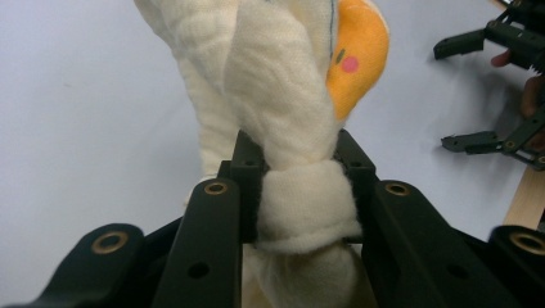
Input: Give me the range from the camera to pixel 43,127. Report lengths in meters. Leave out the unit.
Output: 0.211
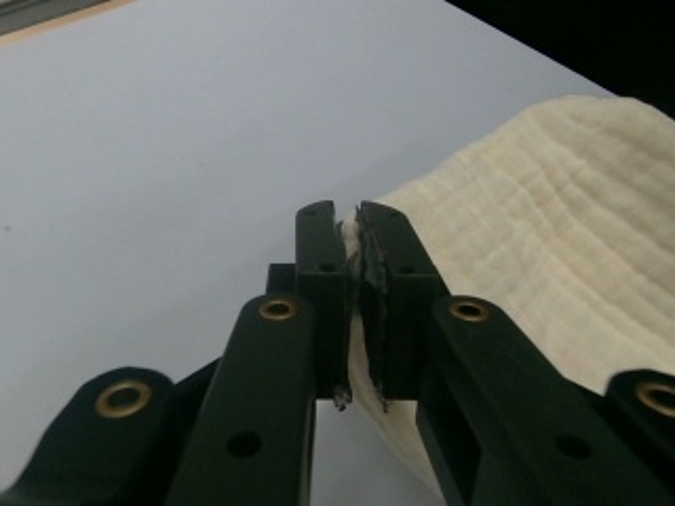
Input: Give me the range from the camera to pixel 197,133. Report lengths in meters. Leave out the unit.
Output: 0.249
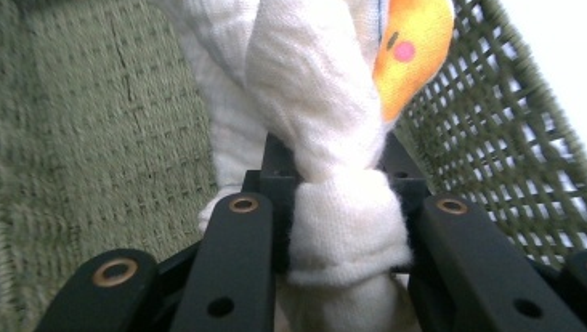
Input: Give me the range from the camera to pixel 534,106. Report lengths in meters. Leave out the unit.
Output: 0.157
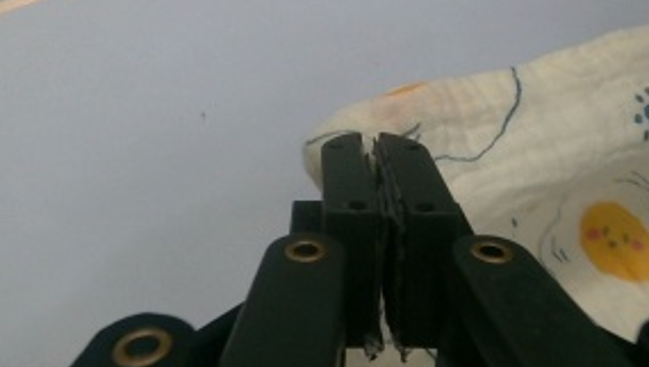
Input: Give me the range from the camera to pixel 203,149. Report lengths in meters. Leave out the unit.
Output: 0.222
